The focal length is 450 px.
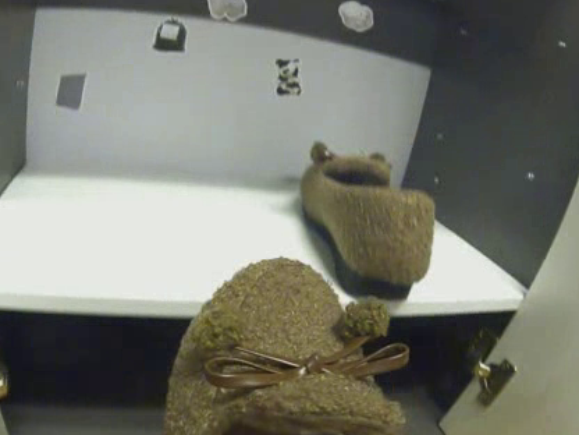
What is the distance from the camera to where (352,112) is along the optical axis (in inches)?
22.69

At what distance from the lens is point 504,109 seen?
0.470 meters

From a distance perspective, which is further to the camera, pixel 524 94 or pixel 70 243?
pixel 524 94

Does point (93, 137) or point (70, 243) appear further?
point (93, 137)

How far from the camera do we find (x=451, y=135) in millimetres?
556

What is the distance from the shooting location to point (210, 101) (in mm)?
509

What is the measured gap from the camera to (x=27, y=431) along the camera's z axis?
1.020ft

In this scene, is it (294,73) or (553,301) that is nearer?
(553,301)

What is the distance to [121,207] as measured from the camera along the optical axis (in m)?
0.401

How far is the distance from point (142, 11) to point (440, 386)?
0.607m

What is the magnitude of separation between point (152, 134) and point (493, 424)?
0.533 metres

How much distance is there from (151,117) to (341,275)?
12.32 inches

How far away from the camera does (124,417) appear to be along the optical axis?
36.8 cm

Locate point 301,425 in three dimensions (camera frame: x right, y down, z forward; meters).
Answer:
(0.007, 0.072, 0.125)

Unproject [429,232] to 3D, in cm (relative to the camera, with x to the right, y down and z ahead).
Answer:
(10.1, 1.0, 30.9)

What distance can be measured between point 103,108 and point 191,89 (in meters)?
0.105

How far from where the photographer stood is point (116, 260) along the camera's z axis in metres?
0.300

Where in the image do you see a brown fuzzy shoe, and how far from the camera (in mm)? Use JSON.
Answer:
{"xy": [369, 222], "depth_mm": 305}
